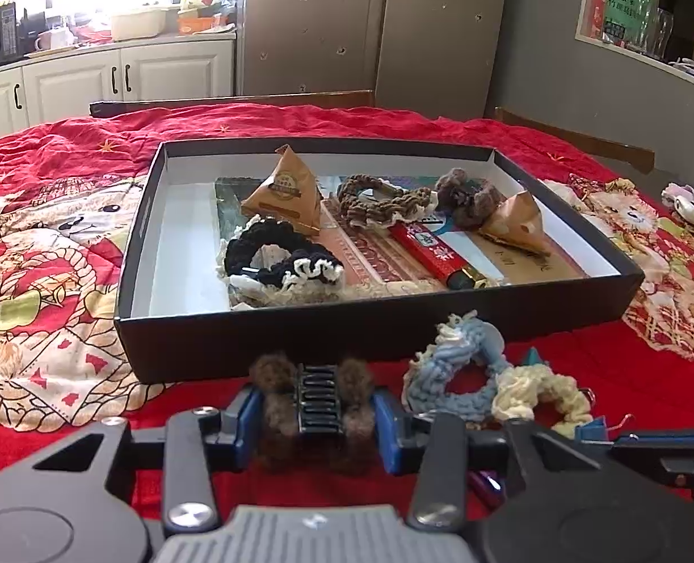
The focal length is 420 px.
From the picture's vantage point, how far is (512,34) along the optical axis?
1318mm

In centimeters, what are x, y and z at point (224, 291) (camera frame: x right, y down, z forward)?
(-6.8, 0.5, 22.8)

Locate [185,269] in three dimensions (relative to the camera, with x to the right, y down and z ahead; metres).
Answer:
(-0.097, -0.008, 0.240)

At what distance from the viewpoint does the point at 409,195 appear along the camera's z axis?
294 millimetres

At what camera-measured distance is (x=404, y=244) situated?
28.1 centimetres

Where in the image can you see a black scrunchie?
[278, 261]

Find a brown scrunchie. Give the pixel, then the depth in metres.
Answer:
(378, 201), 0.293 metres

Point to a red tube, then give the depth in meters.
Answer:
[437, 258], 0.260 meters

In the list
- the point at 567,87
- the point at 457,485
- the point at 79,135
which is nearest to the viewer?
the point at 457,485

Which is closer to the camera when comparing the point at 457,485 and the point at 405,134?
the point at 457,485

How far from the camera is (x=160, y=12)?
1.35 metres

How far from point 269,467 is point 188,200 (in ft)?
0.73

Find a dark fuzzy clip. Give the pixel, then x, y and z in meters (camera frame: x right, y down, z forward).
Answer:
[463, 198], at (0.089, -0.063, 0.311)

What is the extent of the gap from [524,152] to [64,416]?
0.58 meters

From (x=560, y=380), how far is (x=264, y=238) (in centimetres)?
17.4

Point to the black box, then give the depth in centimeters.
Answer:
(378,329), 18.9 centimeters

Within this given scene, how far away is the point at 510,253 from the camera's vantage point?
11.80 inches

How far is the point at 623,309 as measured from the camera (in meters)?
0.25

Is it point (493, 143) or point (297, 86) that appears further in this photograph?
point (297, 86)

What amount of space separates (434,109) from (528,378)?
1439 mm

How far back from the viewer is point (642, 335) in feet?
0.82

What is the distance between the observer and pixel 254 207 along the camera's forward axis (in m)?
0.28
